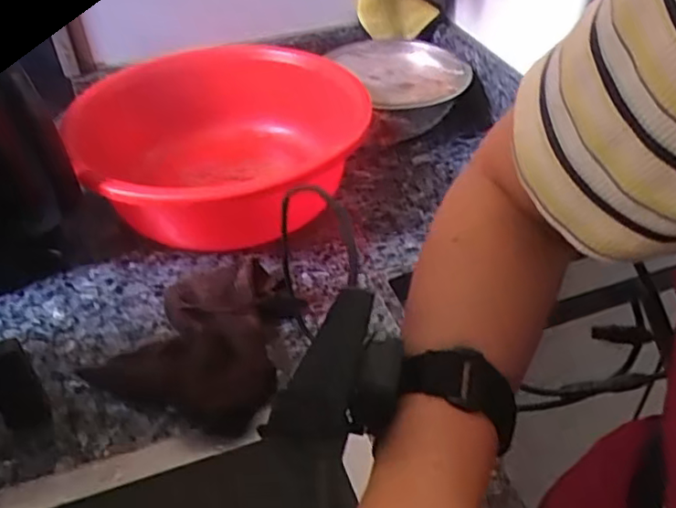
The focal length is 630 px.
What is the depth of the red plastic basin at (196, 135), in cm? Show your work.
Edges: (65, 149), (372, 114)
True size: about 33.3 cm
Size in the image = sqrt((372 - 65)^2 + (149 - 114)^2) = 309 px
Depth = focal length * true size / size in the image = 630 * 33.3 / 309 = 67.9 cm
